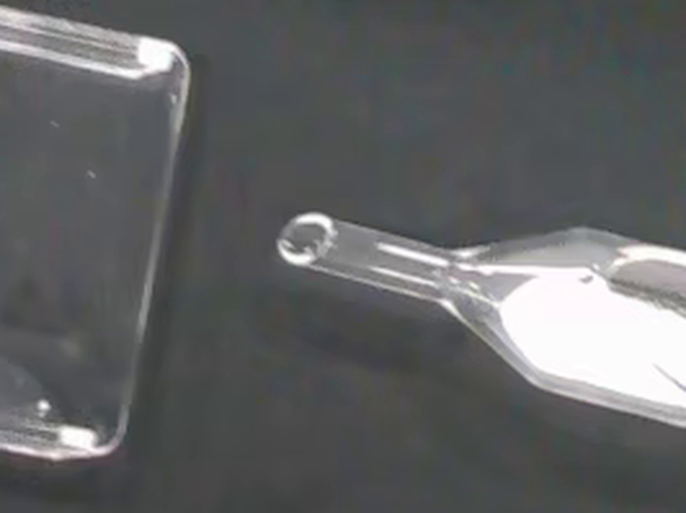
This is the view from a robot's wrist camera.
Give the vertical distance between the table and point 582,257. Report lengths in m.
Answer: Roughly 0.02 metres
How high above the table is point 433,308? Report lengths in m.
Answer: Roughly 0.00 metres
